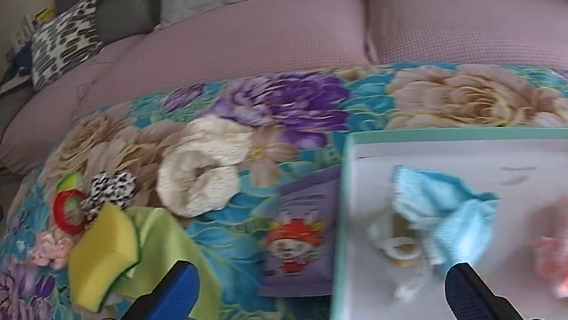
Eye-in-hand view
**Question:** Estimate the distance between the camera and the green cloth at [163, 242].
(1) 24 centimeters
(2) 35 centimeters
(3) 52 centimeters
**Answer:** (1)

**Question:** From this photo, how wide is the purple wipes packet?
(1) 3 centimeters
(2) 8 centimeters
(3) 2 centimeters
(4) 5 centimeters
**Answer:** (4)

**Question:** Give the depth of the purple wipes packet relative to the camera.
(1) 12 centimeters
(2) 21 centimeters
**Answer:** (2)

